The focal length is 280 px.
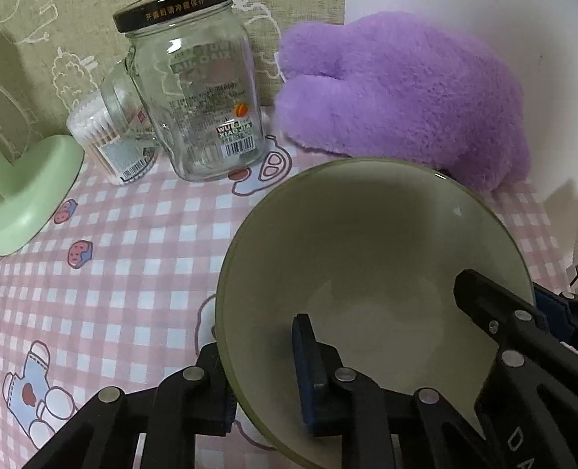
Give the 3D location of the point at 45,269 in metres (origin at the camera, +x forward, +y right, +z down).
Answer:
(0.171, -0.210, 0.027)

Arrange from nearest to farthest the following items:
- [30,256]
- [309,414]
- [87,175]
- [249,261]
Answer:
[309,414] < [249,261] < [30,256] < [87,175]

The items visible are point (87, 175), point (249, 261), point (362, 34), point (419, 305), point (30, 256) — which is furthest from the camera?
point (87, 175)

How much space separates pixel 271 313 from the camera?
0.358ft

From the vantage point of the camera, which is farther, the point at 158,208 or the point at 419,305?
the point at 158,208

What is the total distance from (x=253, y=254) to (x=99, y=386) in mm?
142

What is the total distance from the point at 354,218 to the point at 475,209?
0.195 feet

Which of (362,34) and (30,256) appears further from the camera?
(30,256)

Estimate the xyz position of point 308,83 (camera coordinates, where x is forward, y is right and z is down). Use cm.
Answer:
(17.9, 1.6, -10.9)

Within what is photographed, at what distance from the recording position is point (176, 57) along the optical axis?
122 mm

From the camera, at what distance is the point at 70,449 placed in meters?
0.035

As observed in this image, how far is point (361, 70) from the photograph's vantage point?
0.539 feet

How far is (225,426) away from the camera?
0.198 ft

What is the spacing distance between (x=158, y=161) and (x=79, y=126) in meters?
0.081

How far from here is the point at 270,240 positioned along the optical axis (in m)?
0.110

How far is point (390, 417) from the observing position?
6.0 cm

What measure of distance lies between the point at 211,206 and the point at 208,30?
121 millimetres

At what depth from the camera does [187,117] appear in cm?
15.6

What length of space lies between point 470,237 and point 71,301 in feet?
0.842

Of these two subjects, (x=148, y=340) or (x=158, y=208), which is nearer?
(x=148, y=340)

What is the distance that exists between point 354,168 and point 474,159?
0.125m

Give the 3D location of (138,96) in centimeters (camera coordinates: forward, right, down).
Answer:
(13.7, -8.9, -8.7)

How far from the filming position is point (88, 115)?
15.7 cm
